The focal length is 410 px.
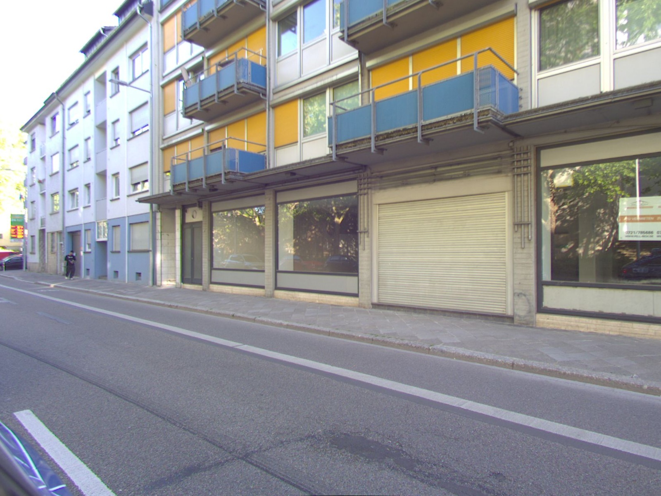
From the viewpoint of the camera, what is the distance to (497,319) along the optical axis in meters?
8.14

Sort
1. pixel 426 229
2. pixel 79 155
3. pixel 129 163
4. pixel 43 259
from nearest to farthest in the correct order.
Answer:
1. pixel 426 229
2. pixel 129 163
3. pixel 79 155
4. pixel 43 259

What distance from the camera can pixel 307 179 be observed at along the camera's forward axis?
11861 mm

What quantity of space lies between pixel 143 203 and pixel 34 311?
6.91 meters

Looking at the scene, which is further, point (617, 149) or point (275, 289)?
point (275, 289)

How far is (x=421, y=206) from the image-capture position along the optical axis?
9449mm

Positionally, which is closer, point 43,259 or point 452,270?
point 452,270

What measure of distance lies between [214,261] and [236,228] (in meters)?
1.59

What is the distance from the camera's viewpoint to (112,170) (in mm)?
23101

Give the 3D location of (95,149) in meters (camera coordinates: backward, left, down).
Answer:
(-25.49, 14.06, -5.73)

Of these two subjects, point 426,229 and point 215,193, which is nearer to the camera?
point 426,229

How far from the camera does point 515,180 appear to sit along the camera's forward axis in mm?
7837

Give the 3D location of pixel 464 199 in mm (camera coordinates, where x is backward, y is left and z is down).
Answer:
(-8698, -2879, -1018)

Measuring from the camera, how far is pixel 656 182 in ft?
36.7

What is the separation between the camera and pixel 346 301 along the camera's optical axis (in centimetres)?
1106

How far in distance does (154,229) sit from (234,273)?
6594 mm

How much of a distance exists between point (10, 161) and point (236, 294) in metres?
88.9

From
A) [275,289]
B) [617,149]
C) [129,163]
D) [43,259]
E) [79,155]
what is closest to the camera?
[617,149]

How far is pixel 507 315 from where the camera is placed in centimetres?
795

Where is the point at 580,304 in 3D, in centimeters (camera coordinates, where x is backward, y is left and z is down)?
(-713, -446, 99)

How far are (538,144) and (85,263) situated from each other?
27028 mm

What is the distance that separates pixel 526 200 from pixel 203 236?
12.1 meters

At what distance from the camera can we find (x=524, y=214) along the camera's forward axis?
7680 millimetres
